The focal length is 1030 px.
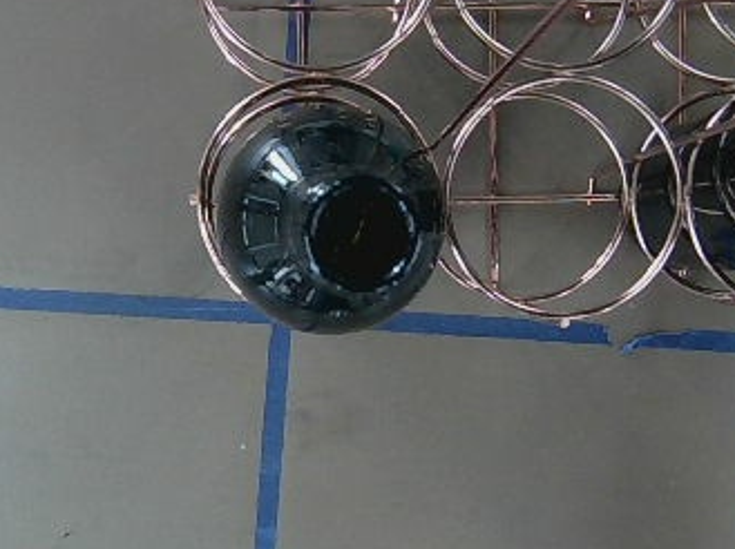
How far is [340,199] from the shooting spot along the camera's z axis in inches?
8.70

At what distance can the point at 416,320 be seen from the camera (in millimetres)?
481

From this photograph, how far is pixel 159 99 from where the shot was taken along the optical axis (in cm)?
46.5

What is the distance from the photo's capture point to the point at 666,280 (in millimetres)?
489

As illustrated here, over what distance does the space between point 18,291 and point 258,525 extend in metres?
0.156

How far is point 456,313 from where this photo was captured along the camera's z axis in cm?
48.2

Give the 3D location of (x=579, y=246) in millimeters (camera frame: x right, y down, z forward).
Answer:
(98, -13, 486)

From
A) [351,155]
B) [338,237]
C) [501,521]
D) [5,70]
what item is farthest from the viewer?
[501,521]

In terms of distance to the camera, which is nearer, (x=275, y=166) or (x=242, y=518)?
(x=275, y=166)

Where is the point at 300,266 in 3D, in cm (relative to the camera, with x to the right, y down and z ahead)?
(-1.5, -0.2, 23.0)

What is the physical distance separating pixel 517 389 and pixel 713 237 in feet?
0.486

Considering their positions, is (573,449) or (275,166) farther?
(573,449)

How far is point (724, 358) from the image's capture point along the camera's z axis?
496 mm

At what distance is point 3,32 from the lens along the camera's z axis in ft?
1.497

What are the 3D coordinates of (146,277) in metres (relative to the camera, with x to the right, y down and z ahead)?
(-0.102, 0.002, 0.470)

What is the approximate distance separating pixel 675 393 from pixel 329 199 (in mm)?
322

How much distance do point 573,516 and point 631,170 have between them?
169 mm

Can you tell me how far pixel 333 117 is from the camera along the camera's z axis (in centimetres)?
32.4

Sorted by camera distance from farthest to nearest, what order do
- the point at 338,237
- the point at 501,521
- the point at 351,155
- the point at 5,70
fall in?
the point at 501,521 → the point at 5,70 → the point at 351,155 → the point at 338,237

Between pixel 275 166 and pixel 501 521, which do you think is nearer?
pixel 275 166

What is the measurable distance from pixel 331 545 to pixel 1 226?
0.213 metres

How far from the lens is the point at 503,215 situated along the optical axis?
1.582 ft

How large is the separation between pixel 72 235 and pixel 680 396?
0.962 ft
